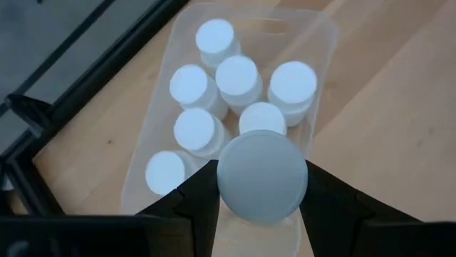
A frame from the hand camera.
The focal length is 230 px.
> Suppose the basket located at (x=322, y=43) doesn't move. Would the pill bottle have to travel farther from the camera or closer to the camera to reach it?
farther
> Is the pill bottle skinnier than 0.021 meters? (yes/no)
No
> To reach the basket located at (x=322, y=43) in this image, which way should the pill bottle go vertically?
up
